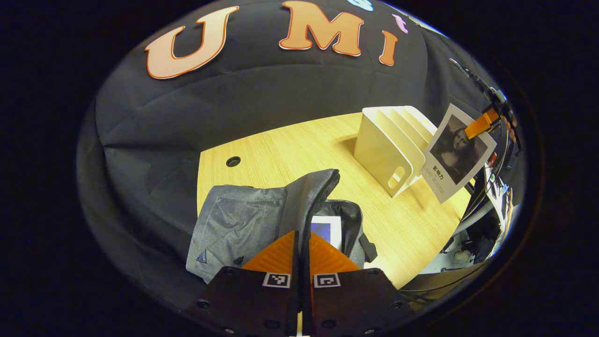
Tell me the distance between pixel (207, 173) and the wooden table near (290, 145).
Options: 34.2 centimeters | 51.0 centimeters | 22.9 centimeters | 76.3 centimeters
34.2 centimeters
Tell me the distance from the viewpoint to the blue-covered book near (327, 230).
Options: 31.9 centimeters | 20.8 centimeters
31.9 centimeters
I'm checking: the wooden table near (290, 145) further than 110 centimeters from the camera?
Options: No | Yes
No
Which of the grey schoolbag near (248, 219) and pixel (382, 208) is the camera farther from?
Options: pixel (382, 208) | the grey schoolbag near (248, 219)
pixel (382, 208)
